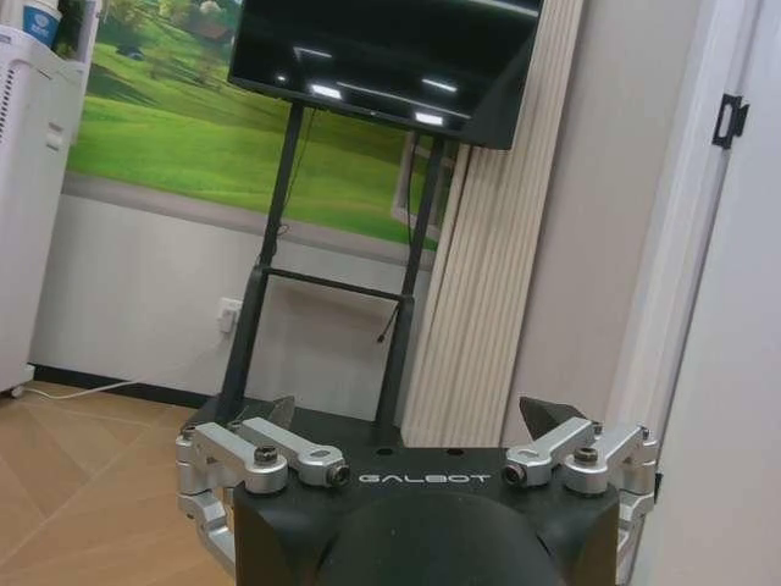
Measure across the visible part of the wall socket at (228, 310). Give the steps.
Physical size ≈ 12.6 cm
Edge pixels: (223, 332), (231, 299)
Apparent size = √((231 − 223)² + (332 − 299)²) = 34 px
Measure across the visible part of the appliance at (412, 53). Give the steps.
Physical size ≈ 93.5 cm
Edge pixels: (241, 22), (525, 75)
Apparent size = √((525 − 241)² + (75 − 22)²) = 289 px
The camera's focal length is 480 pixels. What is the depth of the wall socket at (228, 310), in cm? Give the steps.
Distance from the camera = focal length × physical size / apparent size = 480 × 12.6 / 34 = 177.9 cm
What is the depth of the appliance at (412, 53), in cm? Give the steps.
Distance from the camera = focal length × physical size / apparent size = 480 × 93.5 / 289 = 155.3 cm
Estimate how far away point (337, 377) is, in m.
1.85
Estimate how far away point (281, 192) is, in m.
1.66
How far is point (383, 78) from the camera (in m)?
1.54
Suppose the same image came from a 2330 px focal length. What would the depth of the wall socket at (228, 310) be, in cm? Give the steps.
Distance from the camera = focal length × physical size / apparent size = 2330 × 12.6 / 34 = 863.5 cm
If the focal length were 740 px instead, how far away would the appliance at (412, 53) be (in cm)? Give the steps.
Distance from the camera = focal length × physical size / apparent size = 740 × 93.5 / 289 = 239.4 cm
